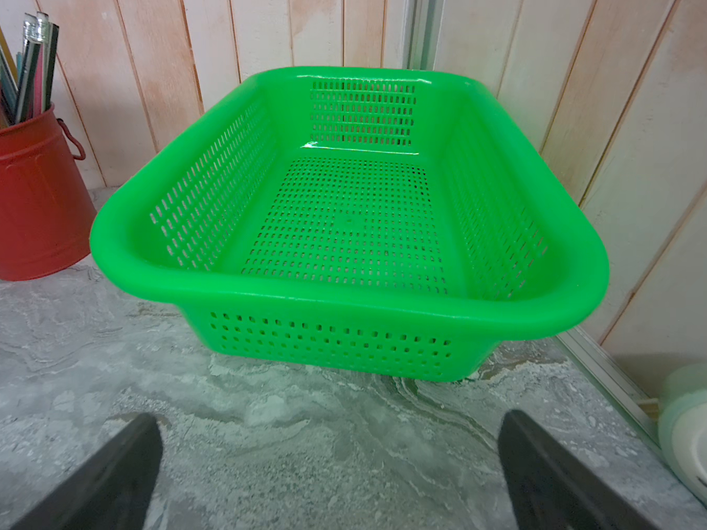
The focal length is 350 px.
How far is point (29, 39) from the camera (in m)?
0.259
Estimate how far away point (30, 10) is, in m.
0.358
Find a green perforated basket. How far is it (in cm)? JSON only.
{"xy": [353, 225], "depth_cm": 34.8}
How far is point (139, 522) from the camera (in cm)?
8.4
